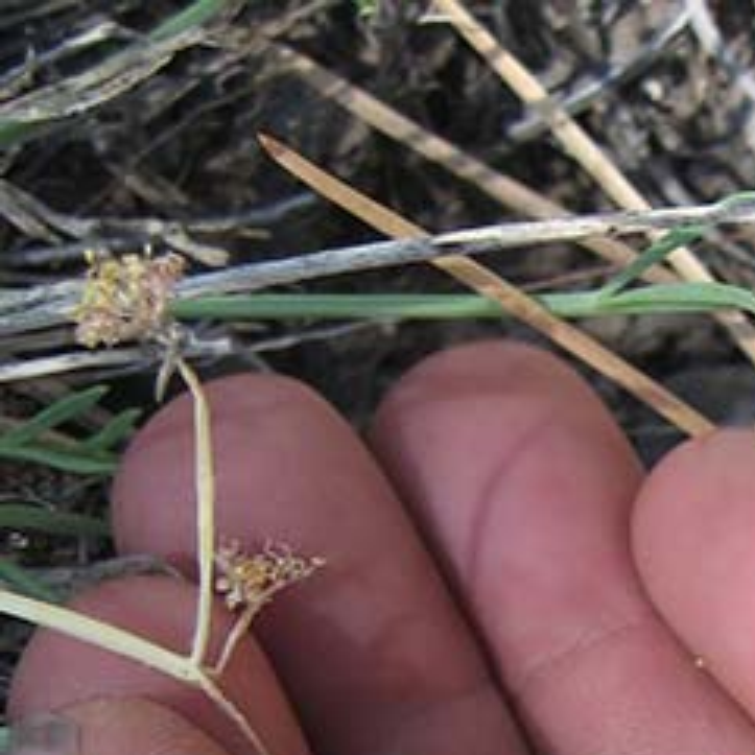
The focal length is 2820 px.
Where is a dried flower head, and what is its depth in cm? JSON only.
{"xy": [126, 299], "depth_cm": 23.8}
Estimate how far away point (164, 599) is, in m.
0.269
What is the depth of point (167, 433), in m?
0.288
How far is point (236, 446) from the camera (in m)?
0.293
